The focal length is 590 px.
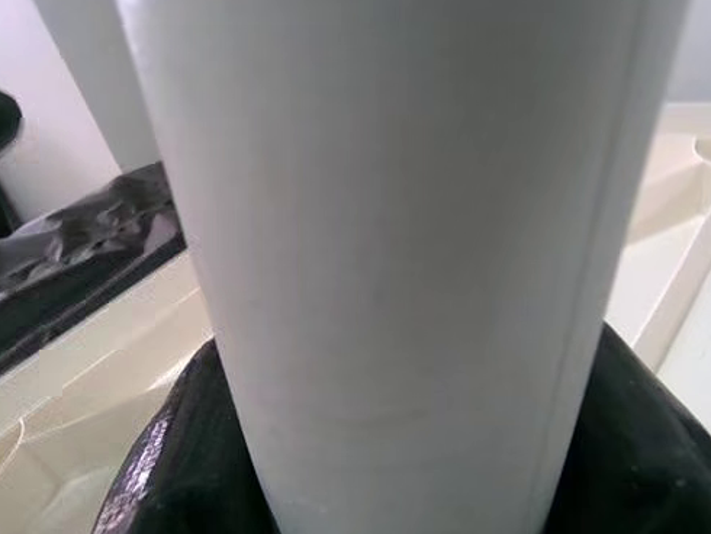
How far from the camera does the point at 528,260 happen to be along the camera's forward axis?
0.056 m

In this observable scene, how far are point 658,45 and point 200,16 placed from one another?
3.8 centimetres

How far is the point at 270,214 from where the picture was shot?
5.3 cm

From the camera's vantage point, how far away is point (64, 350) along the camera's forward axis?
0.968 feet

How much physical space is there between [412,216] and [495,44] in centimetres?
1.5

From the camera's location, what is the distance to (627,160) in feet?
0.184

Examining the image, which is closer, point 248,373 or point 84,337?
point 248,373

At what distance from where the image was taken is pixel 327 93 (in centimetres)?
4.6

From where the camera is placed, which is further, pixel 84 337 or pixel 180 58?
pixel 84 337

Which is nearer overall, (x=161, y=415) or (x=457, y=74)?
(x=457, y=74)

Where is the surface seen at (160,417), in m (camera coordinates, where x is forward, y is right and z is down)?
(0.067, -0.023, 0.017)

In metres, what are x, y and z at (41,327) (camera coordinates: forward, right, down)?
(0.401, -0.220, 0.042)

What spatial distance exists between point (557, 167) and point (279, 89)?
25mm

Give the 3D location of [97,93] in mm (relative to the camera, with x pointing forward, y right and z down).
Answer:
(914, -408, -274)

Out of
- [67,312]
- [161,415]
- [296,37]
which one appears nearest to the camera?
[296,37]

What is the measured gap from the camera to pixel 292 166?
4.9 cm

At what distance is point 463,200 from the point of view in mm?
50

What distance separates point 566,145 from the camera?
0.166 ft

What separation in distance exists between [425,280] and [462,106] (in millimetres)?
16

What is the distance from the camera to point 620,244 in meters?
0.063

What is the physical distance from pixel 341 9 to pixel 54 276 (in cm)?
48.5

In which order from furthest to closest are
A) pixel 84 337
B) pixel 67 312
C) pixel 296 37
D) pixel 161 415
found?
1. pixel 67 312
2. pixel 84 337
3. pixel 161 415
4. pixel 296 37
